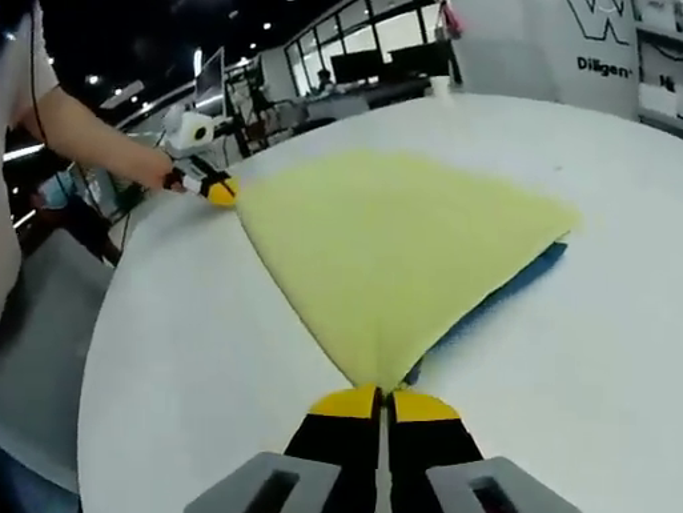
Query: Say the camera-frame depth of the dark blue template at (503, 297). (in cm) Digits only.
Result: 14
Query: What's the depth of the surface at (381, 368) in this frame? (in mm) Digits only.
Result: 128
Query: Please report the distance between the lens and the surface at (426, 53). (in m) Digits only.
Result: 2.40
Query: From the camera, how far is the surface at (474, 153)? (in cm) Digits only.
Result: 33
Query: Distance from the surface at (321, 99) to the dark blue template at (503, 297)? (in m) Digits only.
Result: 2.80
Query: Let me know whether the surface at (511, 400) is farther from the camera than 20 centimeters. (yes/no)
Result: no
